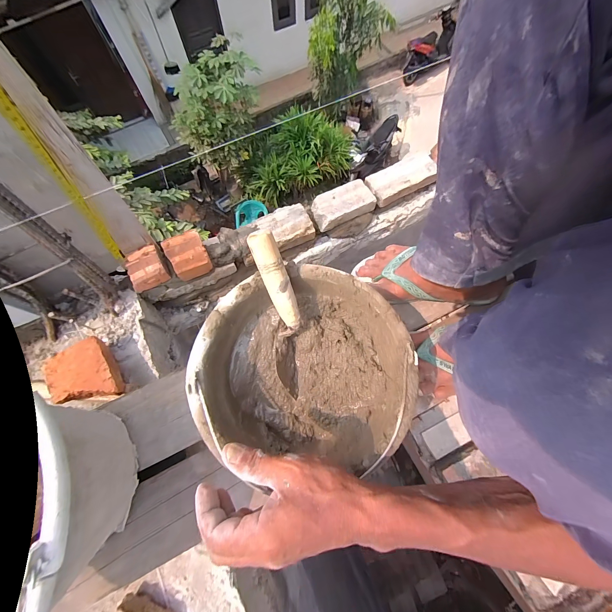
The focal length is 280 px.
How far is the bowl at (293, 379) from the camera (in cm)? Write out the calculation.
Edges: (186, 372), (417, 372)
Actual size ≈ 30.0 cm
Size in the image = 417 - 186 = 231 px
Depth = focal length * actual size / size in the image = 280 * 30.0 / 231 = 36.4 cm
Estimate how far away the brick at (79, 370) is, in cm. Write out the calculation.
Edges: (46, 386), (117, 361)
Actual size ≈ 13.4 cm
Size in the image = sqrt((117 - 46)^2 + (386 - 361)^2) = 75 px
Depth = focal length * actual size / size in the image = 280 * 13.4 / 75 = 50.0 cm
